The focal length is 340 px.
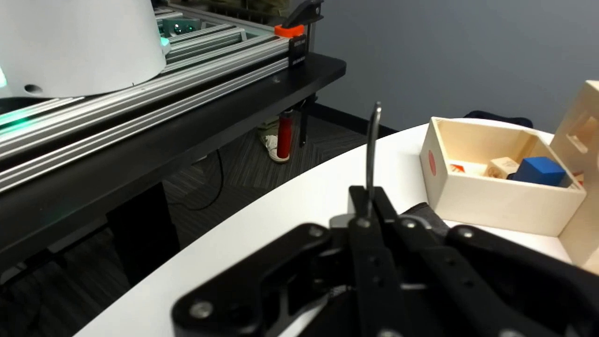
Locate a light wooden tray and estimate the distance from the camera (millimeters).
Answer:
(505,203), 353 millimeters

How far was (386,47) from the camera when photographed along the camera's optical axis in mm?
1722

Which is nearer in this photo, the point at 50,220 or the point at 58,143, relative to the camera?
the point at 50,220

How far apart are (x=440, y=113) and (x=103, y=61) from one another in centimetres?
167.8

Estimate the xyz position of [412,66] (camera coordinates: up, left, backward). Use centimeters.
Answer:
(50.9, -54.0, -168.7)

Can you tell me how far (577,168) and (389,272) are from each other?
0.371 meters

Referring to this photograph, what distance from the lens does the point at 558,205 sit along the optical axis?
344 millimetres

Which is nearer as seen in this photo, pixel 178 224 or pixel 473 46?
pixel 178 224

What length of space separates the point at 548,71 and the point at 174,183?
1.652m

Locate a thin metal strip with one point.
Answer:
(372, 145)

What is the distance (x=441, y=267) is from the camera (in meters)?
0.095

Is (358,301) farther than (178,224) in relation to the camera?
No

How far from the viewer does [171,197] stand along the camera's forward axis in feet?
4.975

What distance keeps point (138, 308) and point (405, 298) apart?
258 millimetres

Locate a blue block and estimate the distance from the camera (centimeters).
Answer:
(539,172), 35.8 centimeters

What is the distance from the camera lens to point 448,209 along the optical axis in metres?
0.371

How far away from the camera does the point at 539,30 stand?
1.323 metres

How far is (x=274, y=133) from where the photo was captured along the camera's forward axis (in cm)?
190.2

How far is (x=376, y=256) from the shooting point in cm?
10.0

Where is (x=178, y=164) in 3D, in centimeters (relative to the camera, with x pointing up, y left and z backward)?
(0.5, 10.4, -29.0)
